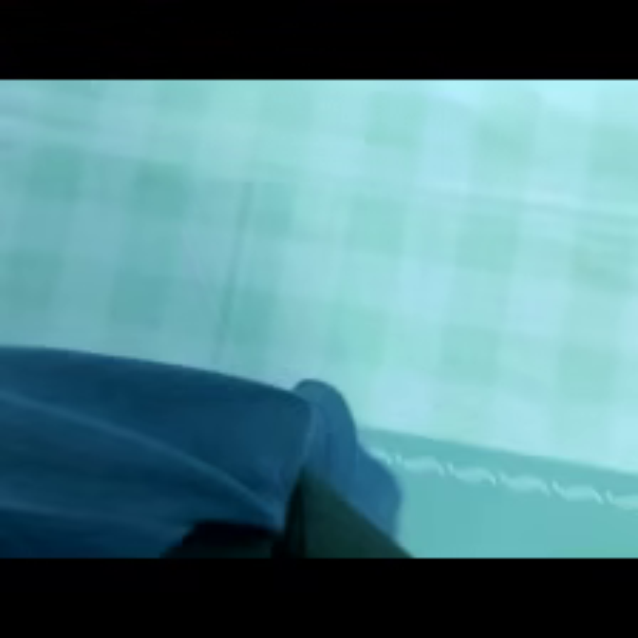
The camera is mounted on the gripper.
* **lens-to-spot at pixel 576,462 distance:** 445 millimeters
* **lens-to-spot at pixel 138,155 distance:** 482 millimeters
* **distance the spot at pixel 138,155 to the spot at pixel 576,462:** 379 millimeters
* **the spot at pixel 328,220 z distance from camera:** 470 millimeters
